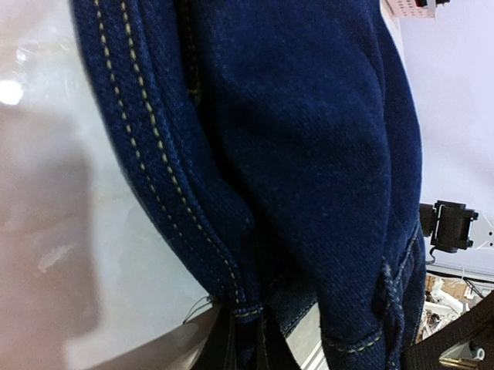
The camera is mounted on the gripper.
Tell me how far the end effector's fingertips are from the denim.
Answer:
7.4 cm
